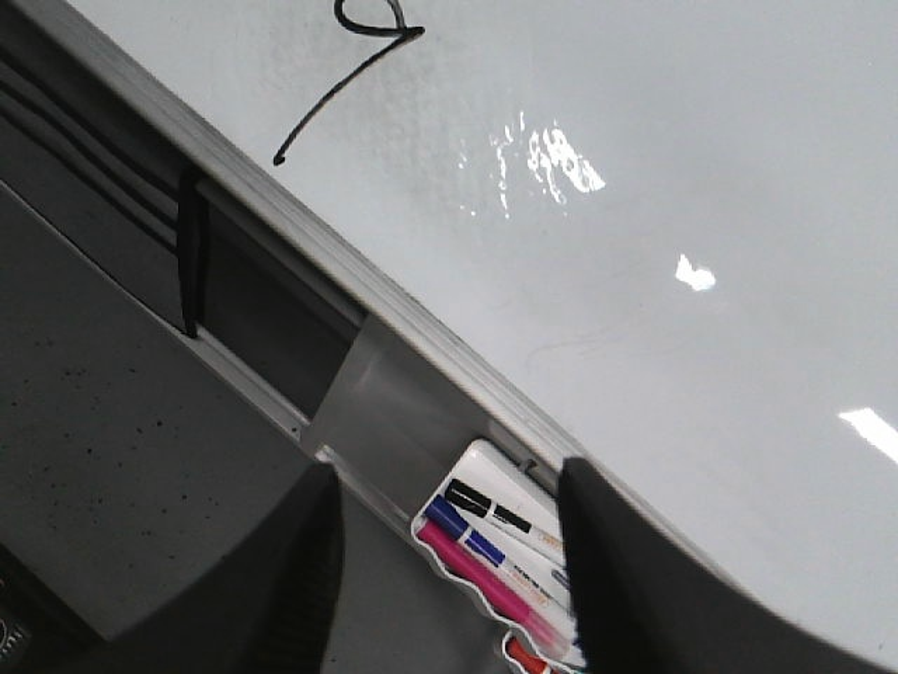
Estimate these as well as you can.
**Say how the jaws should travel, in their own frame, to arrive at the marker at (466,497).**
Right 1.2 cm, down 20.8 cm, forward 30.2 cm

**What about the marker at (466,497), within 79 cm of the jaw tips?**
Yes

